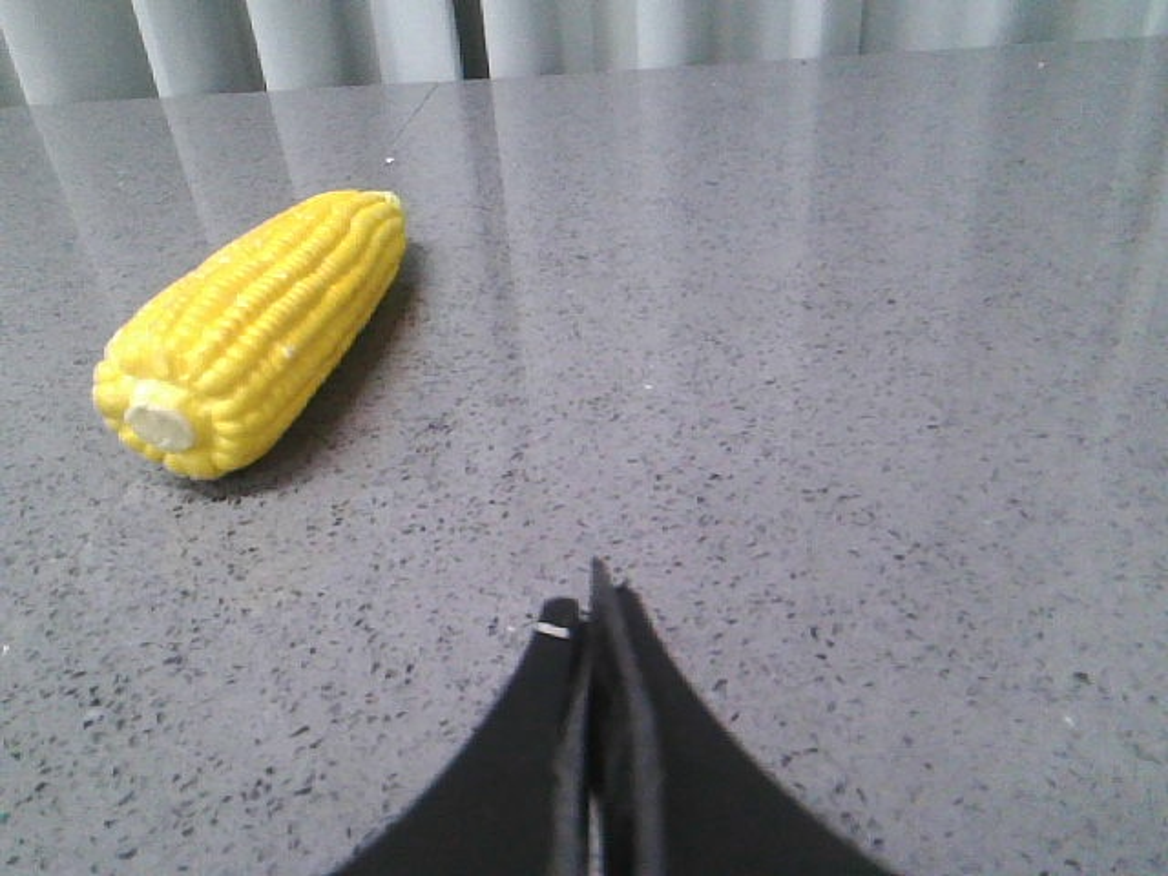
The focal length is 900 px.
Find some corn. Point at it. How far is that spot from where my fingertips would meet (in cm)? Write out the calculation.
Where the fingertips would meet: at (601, 663), depth ≈ 11.7 cm
Corn: at (256, 333), depth ≈ 24.6 cm
Forward = object depth − fingertip depth = 24.6 − 11.7 = 12.9 cm
Right of the fingertips ≈ -9.1 cm
Down from the fingertips ≈ -5.5 cm
Distance = √(forward² + right² + down²) = √(12.9² + (-9.1)² + (-5.5)²) = 16.7 cm
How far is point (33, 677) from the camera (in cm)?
19.9
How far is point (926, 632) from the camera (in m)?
0.192
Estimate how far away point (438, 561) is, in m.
0.222
